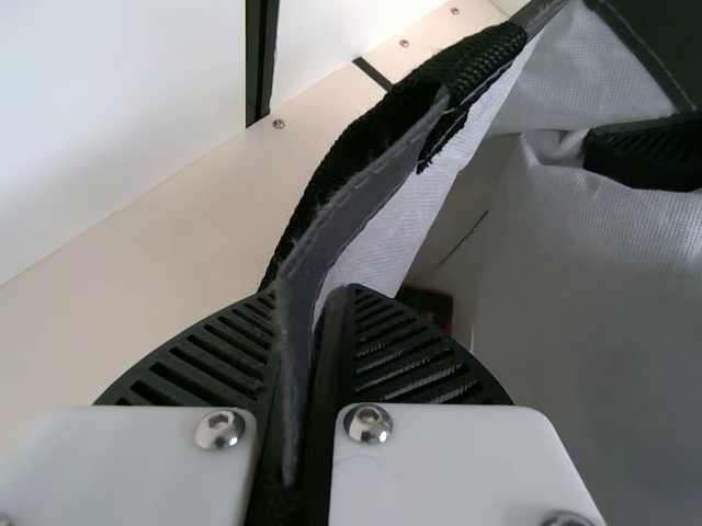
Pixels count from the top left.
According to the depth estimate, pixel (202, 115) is 0.419 metres from the camera.
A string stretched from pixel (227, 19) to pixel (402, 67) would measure 0.305 metres.
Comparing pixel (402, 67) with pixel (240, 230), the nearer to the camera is pixel (240, 230).
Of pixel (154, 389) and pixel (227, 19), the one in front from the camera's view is pixel (154, 389).
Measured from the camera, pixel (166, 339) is 0.392 metres away.
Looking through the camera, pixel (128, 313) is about 0.391 metres away.
